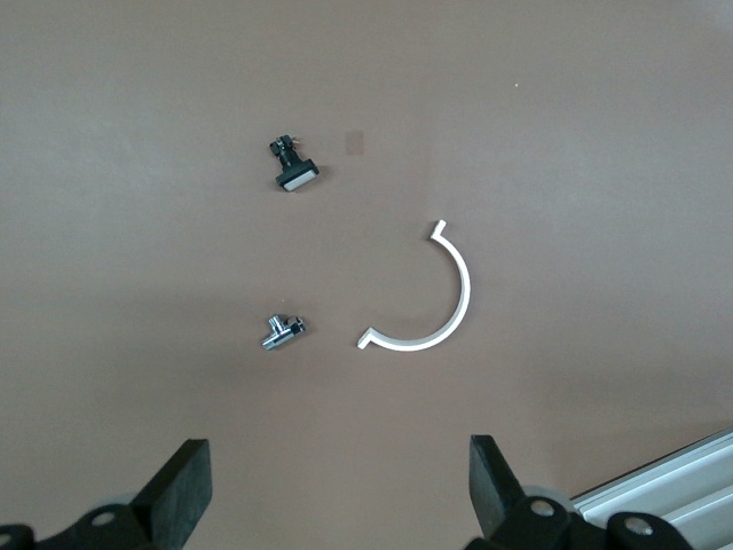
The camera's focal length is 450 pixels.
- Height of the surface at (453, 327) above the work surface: 0.7 inches
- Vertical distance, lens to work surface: 22.8 inches
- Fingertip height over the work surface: 16.6 inches
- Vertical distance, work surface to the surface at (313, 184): 0.0 inches
